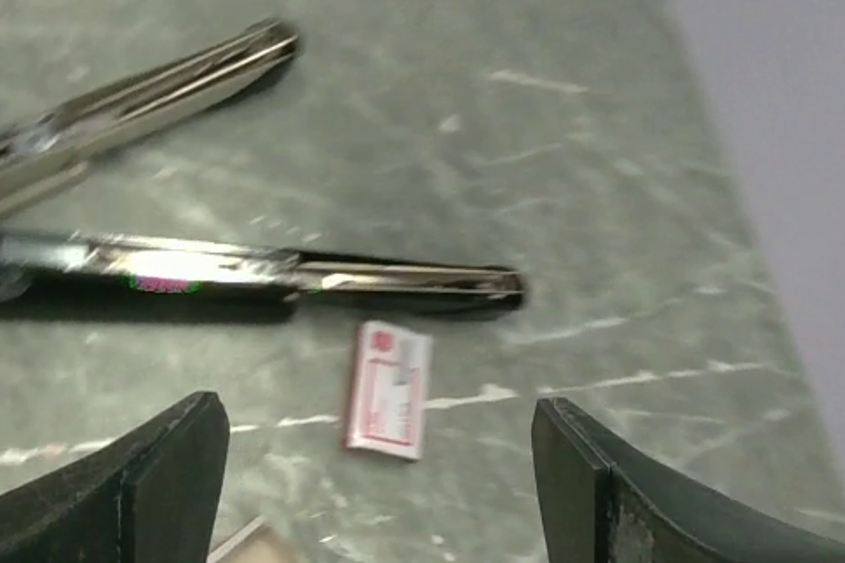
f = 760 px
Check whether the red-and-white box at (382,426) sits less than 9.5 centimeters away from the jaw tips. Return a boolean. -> False
